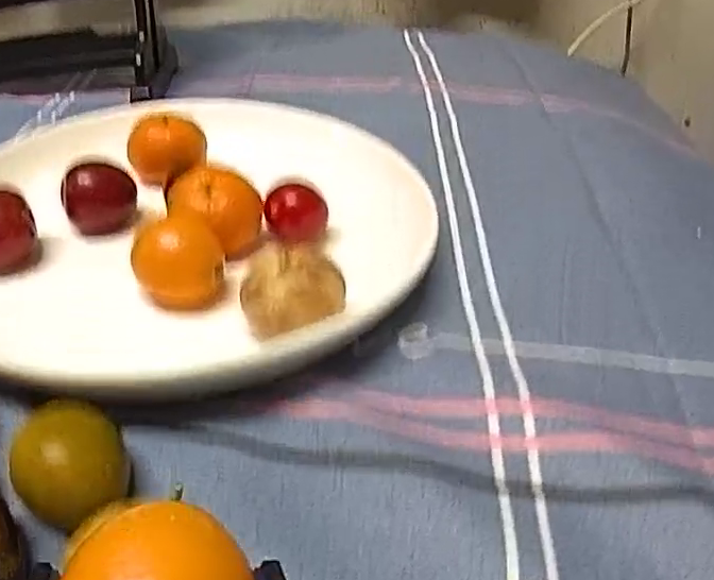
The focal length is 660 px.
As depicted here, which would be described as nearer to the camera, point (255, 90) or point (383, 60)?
point (255, 90)

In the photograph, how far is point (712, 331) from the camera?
283 millimetres

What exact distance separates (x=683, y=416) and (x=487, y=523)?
103 mm

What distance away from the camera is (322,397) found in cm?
23.5

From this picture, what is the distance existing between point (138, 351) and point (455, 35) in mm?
506

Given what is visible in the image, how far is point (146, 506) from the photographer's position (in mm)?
102

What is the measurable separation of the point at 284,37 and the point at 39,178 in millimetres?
331

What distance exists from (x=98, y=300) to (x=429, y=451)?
0.520ft

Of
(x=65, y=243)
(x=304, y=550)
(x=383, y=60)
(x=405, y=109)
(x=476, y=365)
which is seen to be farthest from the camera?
(x=383, y=60)

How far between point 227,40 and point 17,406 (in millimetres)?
482

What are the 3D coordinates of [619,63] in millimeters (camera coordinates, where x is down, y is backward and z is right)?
(-414, -1066, 493)

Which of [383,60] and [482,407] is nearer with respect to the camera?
[482,407]

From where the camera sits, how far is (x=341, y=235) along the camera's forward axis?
321mm

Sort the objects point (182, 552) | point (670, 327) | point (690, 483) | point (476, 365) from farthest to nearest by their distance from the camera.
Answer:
1. point (670, 327)
2. point (476, 365)
3. point (690, 483)
4. point (182, 552)

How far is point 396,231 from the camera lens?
1.008 feet

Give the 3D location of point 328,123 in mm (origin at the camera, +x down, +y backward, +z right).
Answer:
(-97, -375, -12)

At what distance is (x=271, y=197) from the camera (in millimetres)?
304

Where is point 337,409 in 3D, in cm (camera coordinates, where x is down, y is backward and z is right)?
(4.2, -23.1, -0.7)

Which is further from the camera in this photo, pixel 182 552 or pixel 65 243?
pixel 65 243

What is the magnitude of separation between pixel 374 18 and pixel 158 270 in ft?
3.221

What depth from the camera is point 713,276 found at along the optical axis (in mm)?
322

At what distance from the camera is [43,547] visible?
17.5 cm

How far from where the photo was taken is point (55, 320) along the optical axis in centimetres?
25.9
